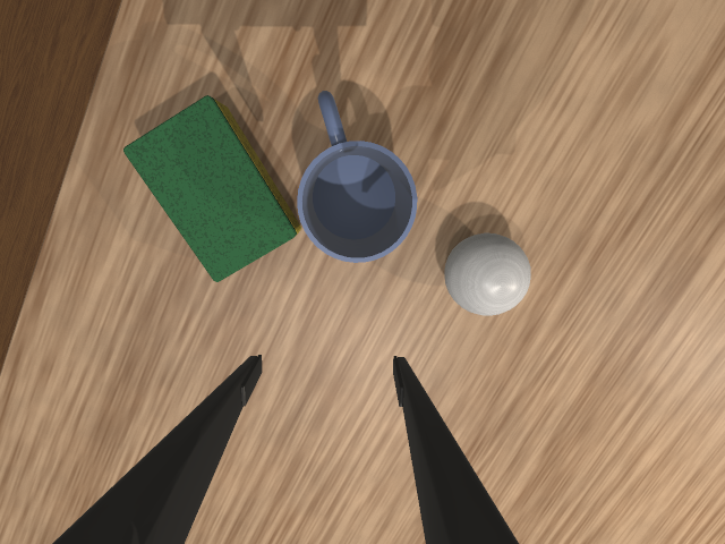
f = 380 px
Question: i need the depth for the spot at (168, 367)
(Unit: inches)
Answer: 13.3 inches

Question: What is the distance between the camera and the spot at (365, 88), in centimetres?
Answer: 29.3 centimetres

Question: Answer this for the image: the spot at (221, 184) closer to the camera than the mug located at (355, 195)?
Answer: yep

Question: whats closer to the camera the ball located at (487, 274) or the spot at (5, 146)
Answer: the ball located at (487, 274)

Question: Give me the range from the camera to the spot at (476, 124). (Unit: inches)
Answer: 11.9 inches

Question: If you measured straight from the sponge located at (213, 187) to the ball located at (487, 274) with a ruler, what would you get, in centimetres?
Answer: 20.0 centimetres

